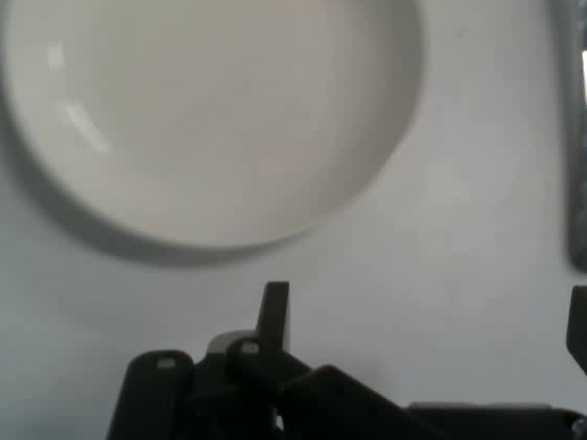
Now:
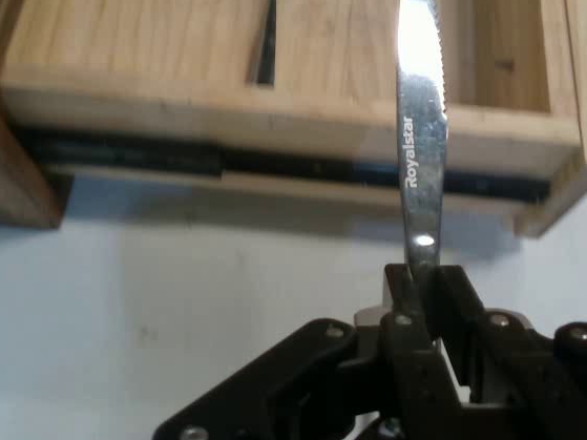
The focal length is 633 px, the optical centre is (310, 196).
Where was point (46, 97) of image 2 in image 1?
out of view
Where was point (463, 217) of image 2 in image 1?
out of view
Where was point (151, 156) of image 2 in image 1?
out of view
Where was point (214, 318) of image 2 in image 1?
out of view
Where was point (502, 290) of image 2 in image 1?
out of view
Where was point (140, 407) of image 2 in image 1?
out of view
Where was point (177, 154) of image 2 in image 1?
out of view
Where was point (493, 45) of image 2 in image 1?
out of view
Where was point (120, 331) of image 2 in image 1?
out of view
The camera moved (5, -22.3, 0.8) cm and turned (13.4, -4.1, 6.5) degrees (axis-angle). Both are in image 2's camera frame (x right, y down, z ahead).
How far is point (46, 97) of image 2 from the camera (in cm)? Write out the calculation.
Match in image 1: out of view, so can't triangulate
Depth ≈ 32.0 cm
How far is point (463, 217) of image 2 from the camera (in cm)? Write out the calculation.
Match in image 1: out of view, so can't triangulate
Depth ≈ 43.3 cm
